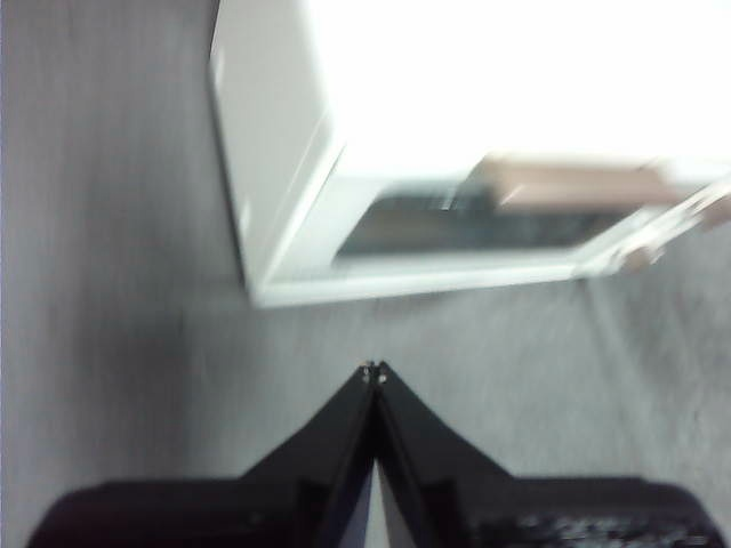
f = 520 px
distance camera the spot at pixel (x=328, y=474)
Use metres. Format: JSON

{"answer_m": 0.080}

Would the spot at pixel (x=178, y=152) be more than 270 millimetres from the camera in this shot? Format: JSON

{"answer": true}

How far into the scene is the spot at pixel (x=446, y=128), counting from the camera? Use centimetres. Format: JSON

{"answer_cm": 22.2}

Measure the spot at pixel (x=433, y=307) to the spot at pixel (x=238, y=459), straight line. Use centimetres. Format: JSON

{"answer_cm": 19.5}

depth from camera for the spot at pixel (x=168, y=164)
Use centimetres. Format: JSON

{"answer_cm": 39.5}

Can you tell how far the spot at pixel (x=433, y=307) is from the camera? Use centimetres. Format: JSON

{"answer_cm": 43.6}

